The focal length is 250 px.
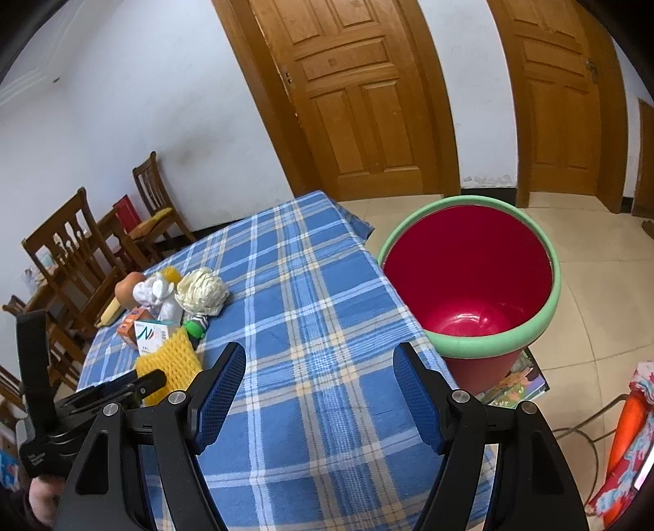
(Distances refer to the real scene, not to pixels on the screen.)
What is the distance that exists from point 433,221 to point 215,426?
0.368m

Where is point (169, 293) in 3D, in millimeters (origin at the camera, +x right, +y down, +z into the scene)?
(-206, 18, 299)

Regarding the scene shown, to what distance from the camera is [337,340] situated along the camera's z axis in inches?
8.34

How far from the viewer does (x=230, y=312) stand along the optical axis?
0.285 meters

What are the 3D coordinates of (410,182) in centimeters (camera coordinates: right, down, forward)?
(55.7, -60.3, 142.0)

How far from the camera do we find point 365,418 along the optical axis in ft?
0.501

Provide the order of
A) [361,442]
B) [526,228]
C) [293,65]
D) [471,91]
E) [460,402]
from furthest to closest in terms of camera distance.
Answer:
[293,65] > [471,91] > [526,228] > [361,442] > [460,402]

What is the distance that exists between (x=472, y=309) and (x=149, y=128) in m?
2.140

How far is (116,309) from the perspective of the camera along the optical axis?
1.238 ft

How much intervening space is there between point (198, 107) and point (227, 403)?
171.1 centimetres

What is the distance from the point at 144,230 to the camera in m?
1.425

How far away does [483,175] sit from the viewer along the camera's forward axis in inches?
41.17

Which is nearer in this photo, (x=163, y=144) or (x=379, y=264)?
(x=379, y=264)

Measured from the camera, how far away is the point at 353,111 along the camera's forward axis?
1.218 m

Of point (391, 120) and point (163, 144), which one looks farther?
point (163, 144)

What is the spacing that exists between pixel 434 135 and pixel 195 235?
195.1 cm

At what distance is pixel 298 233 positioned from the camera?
38.1 centimetres
